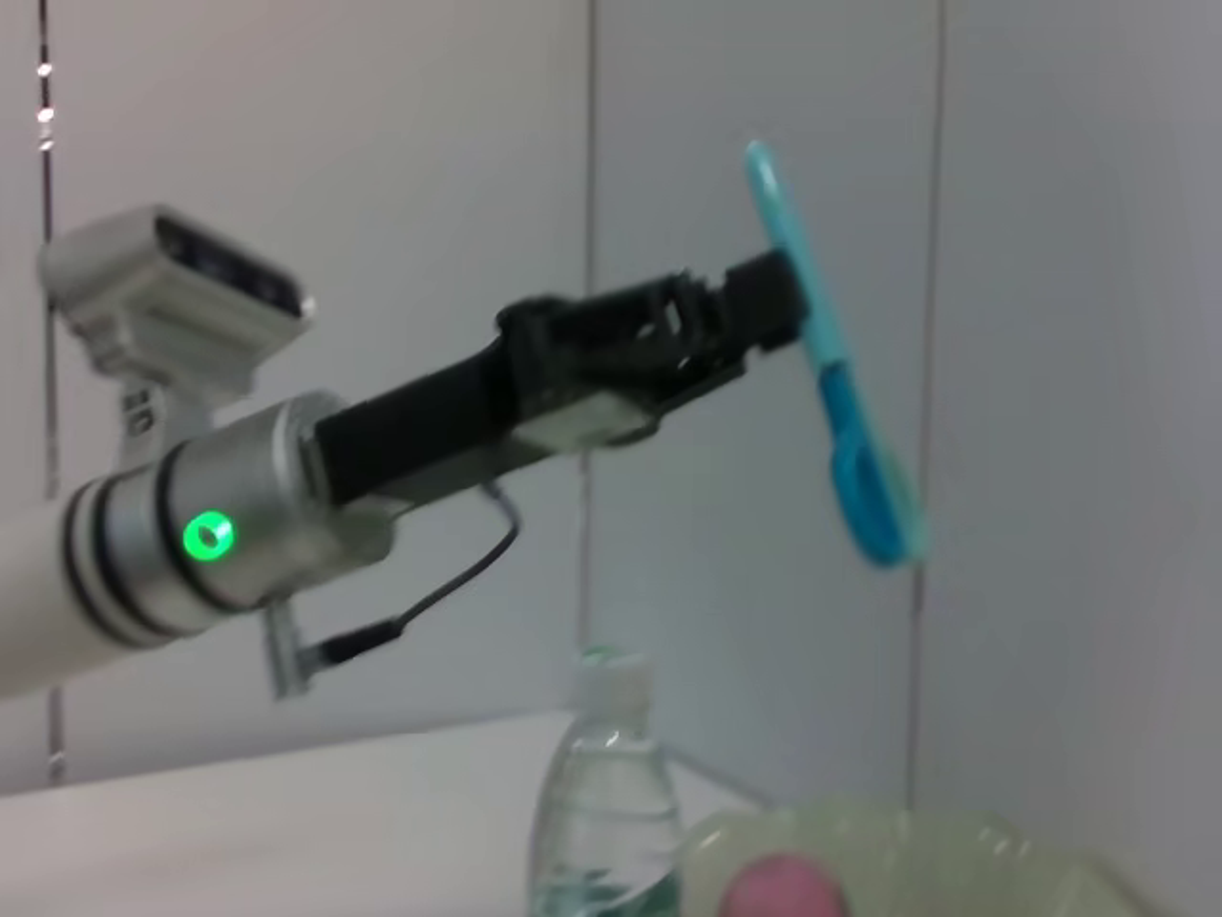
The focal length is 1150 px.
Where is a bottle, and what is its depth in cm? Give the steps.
Pixel: (608, 831)
Edge pixels: (545, 782), (671, 782)
Size in the image = 671 - 545 = 126 px
Real size ≈ 4.8 cm
Distance from the camera = focal length × real size / size in the image = 1150 × 4.8 / 126 = 43.8 cm
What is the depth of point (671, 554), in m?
0.866
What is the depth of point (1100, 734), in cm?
54.9
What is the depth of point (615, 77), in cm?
92.5
